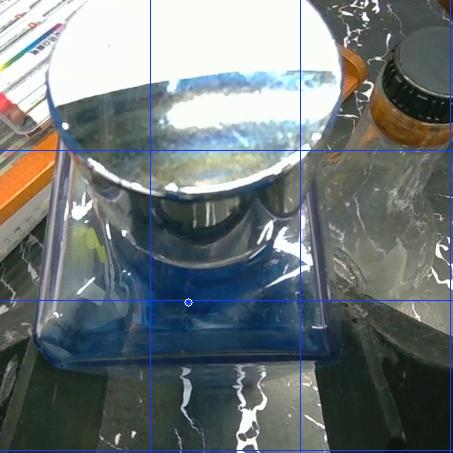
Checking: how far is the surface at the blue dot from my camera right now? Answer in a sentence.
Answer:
The surface at the blue dot appears at a camera distance of 8 cm.
